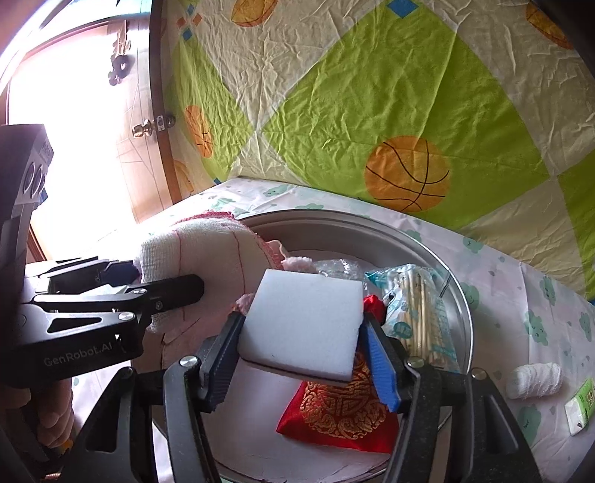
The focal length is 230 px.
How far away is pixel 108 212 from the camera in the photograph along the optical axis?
125.3 centimetres

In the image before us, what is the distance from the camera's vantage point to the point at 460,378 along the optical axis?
59mm

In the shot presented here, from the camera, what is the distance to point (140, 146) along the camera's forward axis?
71.6 cm

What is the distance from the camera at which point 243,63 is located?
1.232 ft

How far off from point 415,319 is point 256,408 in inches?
5.30

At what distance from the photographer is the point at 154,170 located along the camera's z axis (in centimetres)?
72.7

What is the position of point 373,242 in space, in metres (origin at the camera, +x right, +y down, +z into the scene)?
(0.088, 0.000, 0.258)

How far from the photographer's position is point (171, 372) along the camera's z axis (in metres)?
0.064

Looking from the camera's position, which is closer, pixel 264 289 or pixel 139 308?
pixel 139 308

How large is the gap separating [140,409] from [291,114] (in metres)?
0.457

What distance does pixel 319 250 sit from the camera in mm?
298

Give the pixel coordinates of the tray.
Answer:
(459, 298)

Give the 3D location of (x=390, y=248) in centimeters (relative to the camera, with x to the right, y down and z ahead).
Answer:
(10.4, 0.6, 24.2)

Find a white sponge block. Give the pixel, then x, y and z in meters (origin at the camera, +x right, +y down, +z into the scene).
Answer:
[304, 323], at (0.003, 0.039, 0.104)

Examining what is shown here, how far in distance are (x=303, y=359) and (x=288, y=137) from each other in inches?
16.70

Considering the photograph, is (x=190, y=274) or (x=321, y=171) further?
(x=321, y=171)

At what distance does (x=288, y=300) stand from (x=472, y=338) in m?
0.126

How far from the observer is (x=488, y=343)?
0.163 metres

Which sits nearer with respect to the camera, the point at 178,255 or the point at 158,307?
the point at 158,307

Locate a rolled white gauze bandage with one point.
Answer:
(537, 381)
